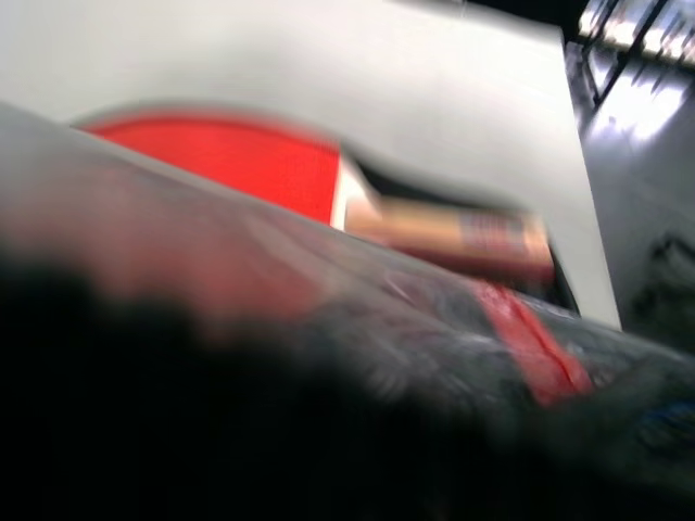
| nearest pick (point <268, 436>, point <226, 189>) | Point <268, 436>. |
| camera range to point <319, 344> | 103 mm. |
| point <139, 59> z-depth | 264 mm. |
| nearer item, point <175, 62> vs point <43, 186> | Point <43, 186>. |
| estimated depth of point <639, 379> | 118 mm. |
